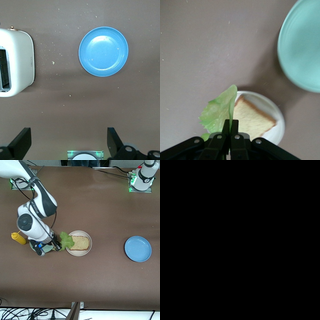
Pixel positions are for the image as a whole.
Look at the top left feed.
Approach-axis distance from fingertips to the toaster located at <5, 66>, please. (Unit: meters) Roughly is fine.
0.28

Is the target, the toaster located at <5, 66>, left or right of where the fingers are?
left

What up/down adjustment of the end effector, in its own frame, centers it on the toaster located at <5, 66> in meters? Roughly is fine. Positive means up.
0.09

